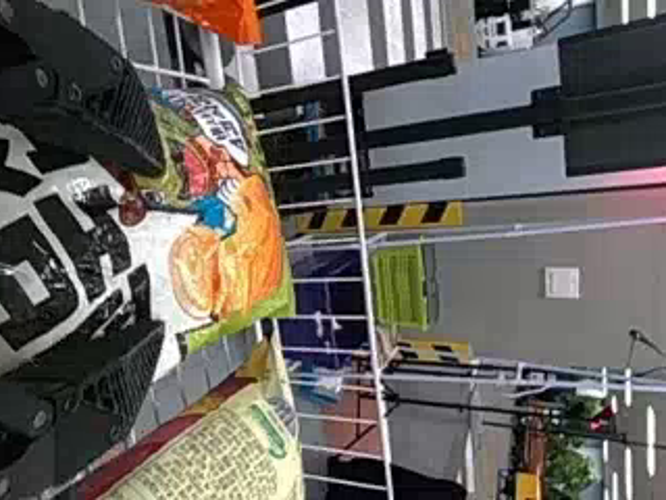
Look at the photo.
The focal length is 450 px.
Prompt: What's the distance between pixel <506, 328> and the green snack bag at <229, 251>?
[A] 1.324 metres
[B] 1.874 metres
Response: [B] 1.874 metres

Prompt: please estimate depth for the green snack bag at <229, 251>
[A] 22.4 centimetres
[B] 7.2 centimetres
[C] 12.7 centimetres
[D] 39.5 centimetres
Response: [A] 22.4 centimetres

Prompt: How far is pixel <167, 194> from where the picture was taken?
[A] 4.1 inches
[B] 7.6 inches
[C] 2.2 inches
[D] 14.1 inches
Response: [B] 7.6 inches

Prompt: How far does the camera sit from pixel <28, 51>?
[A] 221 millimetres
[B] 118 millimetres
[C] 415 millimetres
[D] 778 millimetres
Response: [B] 118 millimetres

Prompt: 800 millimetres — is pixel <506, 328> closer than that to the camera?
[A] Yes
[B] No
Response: [B] No

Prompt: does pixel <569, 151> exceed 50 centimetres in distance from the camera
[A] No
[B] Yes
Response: [B] Yes

